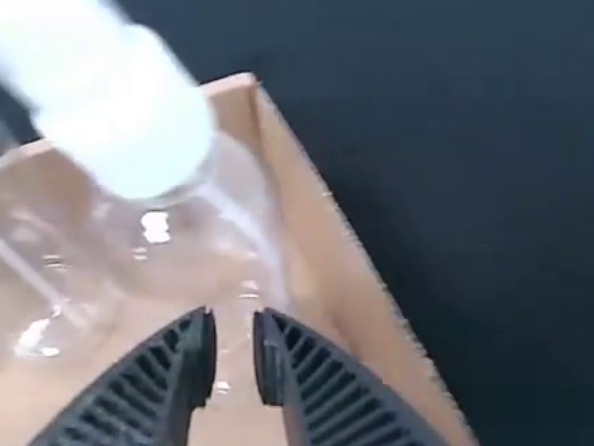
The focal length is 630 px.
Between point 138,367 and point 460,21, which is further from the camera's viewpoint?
point 460,21

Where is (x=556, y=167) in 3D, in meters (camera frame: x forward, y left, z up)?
(0.235, -0.096, 0.020)

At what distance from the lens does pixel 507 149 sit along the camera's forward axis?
0.787 feet

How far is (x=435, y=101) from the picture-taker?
9.96 inches

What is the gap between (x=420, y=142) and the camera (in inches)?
9.60

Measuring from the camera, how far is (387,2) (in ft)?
0.934

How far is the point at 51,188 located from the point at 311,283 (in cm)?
8.9

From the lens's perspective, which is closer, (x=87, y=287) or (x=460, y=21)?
(x=87, y=287)

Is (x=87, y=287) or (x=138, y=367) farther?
(x=87, y=287)

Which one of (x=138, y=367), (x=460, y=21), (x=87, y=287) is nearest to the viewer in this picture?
(x=138, y=367)

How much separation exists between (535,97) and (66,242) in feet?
0.606

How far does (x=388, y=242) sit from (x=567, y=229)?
0.062m

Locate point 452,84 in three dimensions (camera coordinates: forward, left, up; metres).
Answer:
(0.257, -0.063, 0.056)

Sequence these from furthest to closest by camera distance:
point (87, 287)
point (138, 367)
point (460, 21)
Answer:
1. point (460, 21)
2. point (87, 287)
3. point (138, 367)

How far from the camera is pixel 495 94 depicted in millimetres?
253

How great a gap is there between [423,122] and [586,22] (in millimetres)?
89

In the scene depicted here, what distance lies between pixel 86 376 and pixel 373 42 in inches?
6.96

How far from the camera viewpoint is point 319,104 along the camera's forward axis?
25.6cm

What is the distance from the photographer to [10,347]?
201mm

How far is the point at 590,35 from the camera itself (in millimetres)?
268

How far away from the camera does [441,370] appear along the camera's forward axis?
200mm

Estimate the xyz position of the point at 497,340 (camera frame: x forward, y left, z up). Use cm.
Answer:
(20.3, -6.5, -3.8)

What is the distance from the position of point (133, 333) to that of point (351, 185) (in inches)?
3.75
